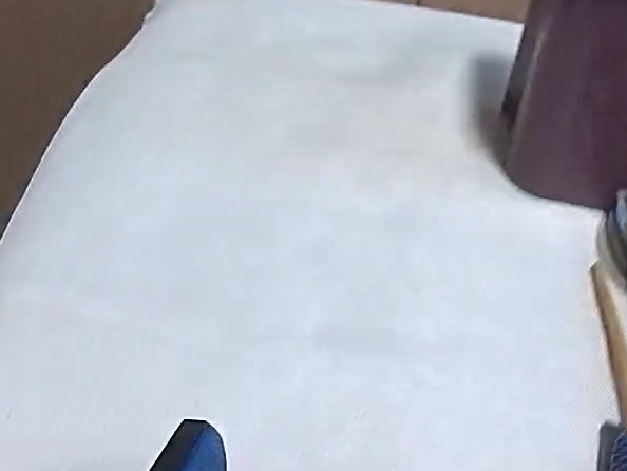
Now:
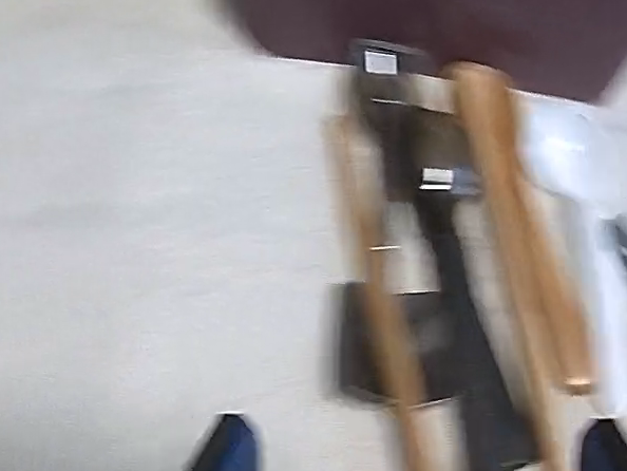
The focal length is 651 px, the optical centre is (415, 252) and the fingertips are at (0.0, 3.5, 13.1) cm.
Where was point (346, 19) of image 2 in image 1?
[600, 165]
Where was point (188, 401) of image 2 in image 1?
out of view
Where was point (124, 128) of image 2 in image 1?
[402, 256]
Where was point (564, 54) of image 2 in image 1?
out of view
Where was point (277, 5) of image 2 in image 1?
[539, 148]
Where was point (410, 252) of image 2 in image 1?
out of view
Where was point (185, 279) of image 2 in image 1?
[466, 411]
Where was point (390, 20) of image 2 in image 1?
out of view
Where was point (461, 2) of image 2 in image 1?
out of view
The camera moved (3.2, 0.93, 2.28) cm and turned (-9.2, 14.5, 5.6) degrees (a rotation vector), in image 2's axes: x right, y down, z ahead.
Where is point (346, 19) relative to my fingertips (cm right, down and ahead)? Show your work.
Match in image 1: (600, 165)
Lens distortion: too large to triangulate
Depth ≈ 23.4 cm
Right of the camera ≈ -2.6 cm
Down from the camera ≈ -8.8 cm
From the fingertips = (right, down, depth) - fingertips = (-2.6, -8.8, 23.4) - (0.0, 3.5, 13.1) = (-2.6, -12.3, 10.3) cm
Is that point where the fingertips would close? no
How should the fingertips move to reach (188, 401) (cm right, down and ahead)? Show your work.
Match in image 1: out of view, so can't triangulate
Depth ≈ 14.8 cm
Right of the camera ≈ -5.5 cm
Down from the camera ≈ 3.6 cm
From the fingertips = (right, down, depth) - fingertips = (-5.5, 3.6, 14.8) - (0.0, 3.5, 13.1) = (-5.5, 0.1, 1.7) cm
Is that point where the fingertips would close? no
